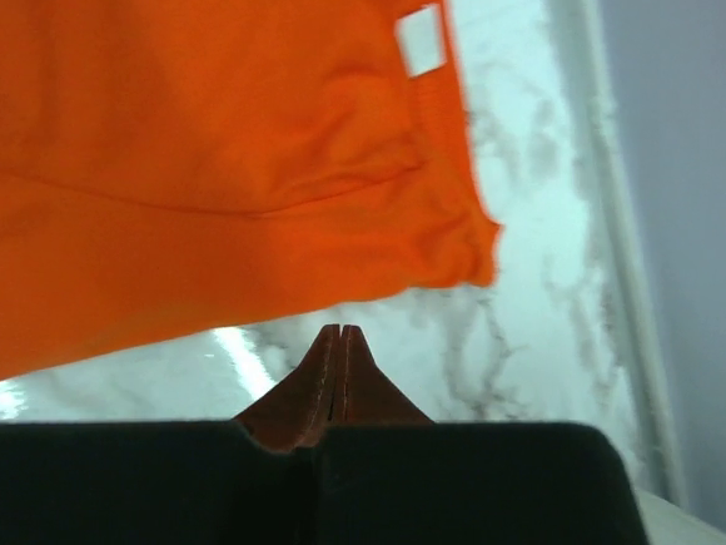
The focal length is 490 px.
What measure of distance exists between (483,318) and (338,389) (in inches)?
7.95

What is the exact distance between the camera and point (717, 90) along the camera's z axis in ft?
0.816

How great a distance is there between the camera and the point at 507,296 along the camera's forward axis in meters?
0.287

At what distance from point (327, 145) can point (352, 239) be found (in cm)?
4.4

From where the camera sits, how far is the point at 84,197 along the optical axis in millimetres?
185

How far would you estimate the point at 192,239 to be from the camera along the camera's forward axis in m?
0.205

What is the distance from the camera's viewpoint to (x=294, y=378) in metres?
0.101

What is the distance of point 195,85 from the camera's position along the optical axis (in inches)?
7.64

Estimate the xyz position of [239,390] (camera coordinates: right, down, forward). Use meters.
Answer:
(-0.059, 0.056, 0.233)

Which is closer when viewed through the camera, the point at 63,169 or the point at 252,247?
the point at 63,169

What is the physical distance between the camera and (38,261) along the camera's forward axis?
7.27 inches

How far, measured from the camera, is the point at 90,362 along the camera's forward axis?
205 millimetres

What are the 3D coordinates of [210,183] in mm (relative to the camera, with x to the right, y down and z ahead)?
(-63, -37, 203)

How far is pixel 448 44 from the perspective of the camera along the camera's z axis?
24.0 centimetres

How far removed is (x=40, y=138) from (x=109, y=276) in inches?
2.20

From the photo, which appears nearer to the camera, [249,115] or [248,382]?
[249,115]

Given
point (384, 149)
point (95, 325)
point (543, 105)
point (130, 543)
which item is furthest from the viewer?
point (543, 105)

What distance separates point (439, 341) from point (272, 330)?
9.5 centimetres

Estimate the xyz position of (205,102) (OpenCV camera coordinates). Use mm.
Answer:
(-63, -69, 197)

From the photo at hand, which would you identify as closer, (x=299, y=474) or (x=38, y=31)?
(x=299, y=474)

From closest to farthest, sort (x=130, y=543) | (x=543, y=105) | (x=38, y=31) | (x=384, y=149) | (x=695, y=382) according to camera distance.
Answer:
(x=130, y=543) < (x=38, y=31) < (x=384, y=149) < (x=543, y=105) < (x=695, y=382)

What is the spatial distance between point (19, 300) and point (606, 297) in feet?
1.052

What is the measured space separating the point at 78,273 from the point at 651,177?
1.046ft
